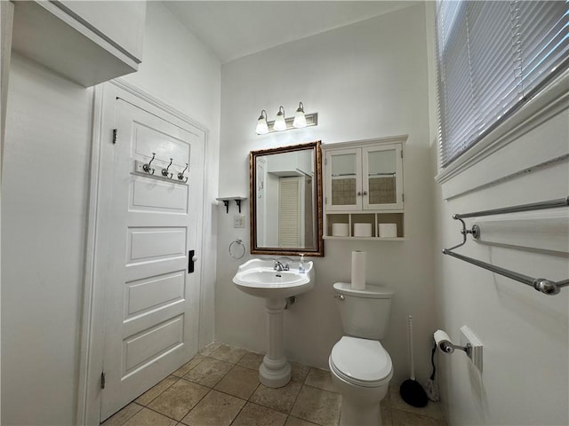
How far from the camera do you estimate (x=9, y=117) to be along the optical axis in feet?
3.36

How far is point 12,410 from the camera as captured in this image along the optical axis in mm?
1026

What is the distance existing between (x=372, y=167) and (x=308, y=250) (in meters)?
0.84

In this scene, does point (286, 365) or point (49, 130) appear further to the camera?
point (286, 365)

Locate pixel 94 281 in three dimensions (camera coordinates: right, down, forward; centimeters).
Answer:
(-112, 41, 133)

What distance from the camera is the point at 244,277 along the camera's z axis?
1.84 m

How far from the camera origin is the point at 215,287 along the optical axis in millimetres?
2248

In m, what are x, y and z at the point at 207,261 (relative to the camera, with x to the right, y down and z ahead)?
(-0.74, 0.46, 2.15)

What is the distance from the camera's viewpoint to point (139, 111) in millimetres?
1568

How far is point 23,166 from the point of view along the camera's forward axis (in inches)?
41.8

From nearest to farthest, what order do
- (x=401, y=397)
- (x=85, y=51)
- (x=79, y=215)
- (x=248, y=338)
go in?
(x=85, y=51)
(x=79, y=215)
(x=401, y=397)
(x=248, y=338)

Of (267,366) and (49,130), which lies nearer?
(49,130)

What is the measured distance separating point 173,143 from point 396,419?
2.46m

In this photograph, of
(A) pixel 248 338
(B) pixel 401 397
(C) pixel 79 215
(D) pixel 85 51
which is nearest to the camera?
(D) pixel 85 51

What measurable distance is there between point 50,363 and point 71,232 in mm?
674

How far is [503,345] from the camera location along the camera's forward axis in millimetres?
713

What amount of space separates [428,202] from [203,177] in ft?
6.18

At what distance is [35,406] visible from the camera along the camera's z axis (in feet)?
3.59

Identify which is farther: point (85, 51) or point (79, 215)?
point (79, 215)

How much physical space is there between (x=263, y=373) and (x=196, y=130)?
209 centimetres

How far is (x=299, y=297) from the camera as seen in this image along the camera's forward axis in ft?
6.34

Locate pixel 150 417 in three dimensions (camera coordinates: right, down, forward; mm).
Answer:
(-820, 1257, 1376)

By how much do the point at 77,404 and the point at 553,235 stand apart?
215cm
